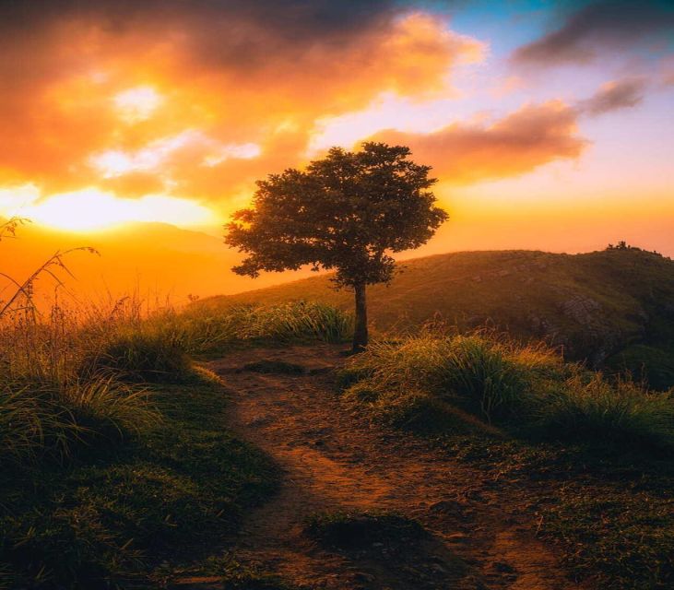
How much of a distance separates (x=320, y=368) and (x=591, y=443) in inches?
271

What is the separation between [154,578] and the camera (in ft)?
12.2

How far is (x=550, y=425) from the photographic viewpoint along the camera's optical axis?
757cm

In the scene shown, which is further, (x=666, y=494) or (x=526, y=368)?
(x=526, y=368)

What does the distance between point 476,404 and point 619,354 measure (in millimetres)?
13267

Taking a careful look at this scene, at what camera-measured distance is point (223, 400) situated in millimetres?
9742

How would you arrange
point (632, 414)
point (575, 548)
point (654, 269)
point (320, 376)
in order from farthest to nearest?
point (654, 269) > point (320, 376) > point (632, 414) > point (575, 548)

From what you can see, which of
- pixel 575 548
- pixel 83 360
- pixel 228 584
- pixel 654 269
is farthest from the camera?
pixel 654 269

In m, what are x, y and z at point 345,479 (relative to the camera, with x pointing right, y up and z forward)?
(0.09, -2.09, 6.33)

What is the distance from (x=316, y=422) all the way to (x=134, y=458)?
12.0 feet

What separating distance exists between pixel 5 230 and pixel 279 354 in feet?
29.4

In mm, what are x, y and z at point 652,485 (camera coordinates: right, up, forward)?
(3204, -1935, 5691)

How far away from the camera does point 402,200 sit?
13836 mm

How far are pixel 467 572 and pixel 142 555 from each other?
2414mm

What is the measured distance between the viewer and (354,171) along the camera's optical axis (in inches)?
544

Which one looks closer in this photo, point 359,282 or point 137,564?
point 137,564

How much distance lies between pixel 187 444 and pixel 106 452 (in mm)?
961

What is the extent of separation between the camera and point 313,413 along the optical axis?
935 cm

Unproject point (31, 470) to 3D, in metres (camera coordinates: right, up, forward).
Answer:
(-2.68, -1.54, 4.93)

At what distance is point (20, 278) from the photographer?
771 centimetres

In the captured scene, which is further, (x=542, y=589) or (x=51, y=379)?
(x=51, y=379)

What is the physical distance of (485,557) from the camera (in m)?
4.55

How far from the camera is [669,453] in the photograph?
652cm
